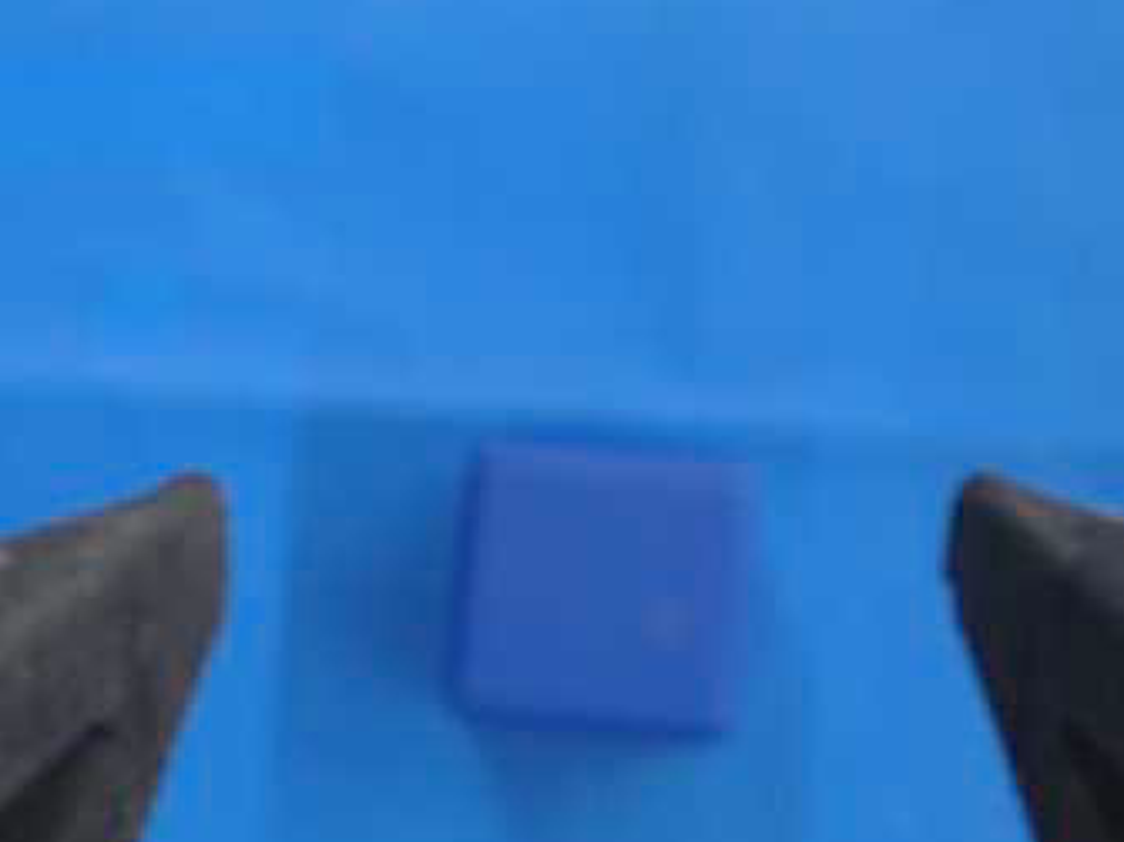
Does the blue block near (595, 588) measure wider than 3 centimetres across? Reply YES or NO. YES
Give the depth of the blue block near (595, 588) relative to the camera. 289 millimetres
